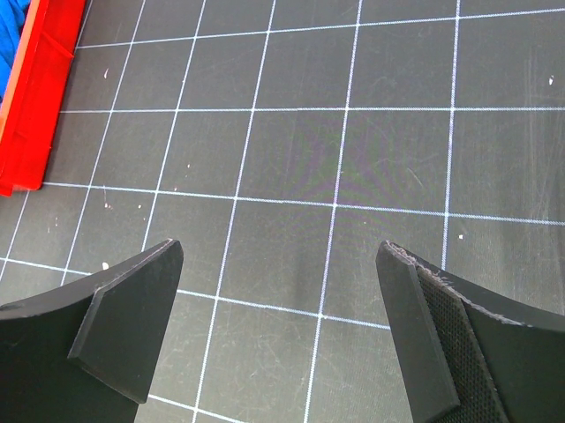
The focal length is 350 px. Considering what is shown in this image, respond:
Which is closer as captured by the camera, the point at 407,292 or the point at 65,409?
the point at 65,409

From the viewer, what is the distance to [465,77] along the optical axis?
34.4 centimetres

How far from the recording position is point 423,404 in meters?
0.10

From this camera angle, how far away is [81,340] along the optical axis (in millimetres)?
77

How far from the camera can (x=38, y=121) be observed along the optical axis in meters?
0.45

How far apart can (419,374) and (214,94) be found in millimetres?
395

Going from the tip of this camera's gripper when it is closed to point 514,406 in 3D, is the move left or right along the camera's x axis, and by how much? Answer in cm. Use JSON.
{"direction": "right", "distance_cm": 4.7}

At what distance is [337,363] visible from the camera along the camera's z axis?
31.1 cm

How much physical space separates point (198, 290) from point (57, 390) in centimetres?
30.1

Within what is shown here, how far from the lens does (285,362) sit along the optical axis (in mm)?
324

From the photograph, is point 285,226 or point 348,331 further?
point 285,226

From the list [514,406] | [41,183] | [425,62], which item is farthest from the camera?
[41,183]

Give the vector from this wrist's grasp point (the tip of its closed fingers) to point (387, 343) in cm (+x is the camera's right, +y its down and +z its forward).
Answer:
(9.4, 9.9, 15.5)

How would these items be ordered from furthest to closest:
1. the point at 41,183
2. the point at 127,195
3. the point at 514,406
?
the point at 41,183 → the point at 127,195 → the point at 514,406

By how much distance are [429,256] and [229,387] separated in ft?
0.74

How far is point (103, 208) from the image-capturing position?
1.403 ft

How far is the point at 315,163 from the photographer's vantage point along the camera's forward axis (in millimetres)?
365

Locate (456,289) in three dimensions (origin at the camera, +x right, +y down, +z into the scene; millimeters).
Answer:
(48, 22, 96)

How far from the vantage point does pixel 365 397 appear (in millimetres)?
298

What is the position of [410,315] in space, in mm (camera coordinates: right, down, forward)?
(42, 34, 113)

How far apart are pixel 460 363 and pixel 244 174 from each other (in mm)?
325

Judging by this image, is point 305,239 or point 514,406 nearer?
point 514,406

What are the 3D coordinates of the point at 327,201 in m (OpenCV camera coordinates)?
(0.044, -0.010, 0.351)

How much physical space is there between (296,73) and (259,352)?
1.005 feet

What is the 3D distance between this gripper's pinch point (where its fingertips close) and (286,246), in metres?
0.20

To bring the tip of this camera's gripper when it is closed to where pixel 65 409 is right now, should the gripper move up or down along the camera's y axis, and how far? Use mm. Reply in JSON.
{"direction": "down", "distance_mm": 26}

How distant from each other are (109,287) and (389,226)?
0.28 metres
